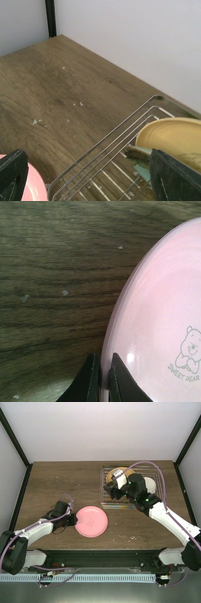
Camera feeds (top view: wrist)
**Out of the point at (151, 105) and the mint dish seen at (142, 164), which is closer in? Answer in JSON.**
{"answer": "mint dish seen at (142, 164)"}

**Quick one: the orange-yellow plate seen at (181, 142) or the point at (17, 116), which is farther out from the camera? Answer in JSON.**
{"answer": "point at (17, 116)"}

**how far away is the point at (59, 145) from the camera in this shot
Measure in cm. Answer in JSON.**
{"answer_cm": 38.3}

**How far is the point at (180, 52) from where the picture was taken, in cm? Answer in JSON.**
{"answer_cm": 45.6}

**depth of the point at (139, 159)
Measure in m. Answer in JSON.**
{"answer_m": 0.290}

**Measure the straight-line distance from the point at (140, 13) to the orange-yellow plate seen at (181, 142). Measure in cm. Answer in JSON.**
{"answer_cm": 37.2}

